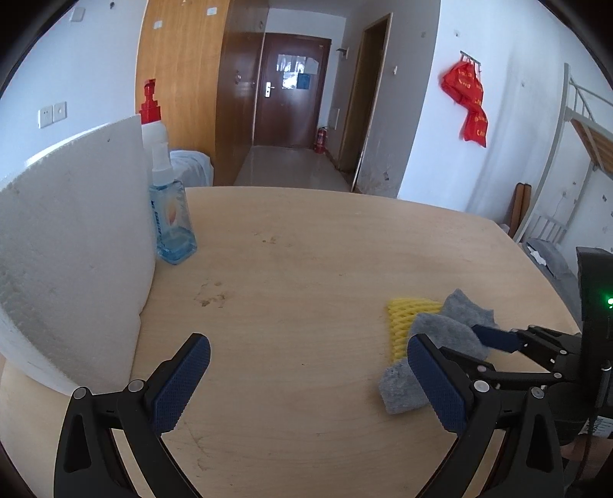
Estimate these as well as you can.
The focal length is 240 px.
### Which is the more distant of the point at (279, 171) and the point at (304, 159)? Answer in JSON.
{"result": "point at (304, 159)"}

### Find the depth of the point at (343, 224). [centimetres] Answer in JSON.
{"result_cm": 34}

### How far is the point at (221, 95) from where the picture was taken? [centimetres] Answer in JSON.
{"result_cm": 115}

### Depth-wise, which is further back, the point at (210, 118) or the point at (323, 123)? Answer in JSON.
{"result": "point at (323, 123)"}

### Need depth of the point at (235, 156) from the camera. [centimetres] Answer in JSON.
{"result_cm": 208}

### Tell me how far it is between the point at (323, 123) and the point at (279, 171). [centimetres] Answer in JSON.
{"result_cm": 153}

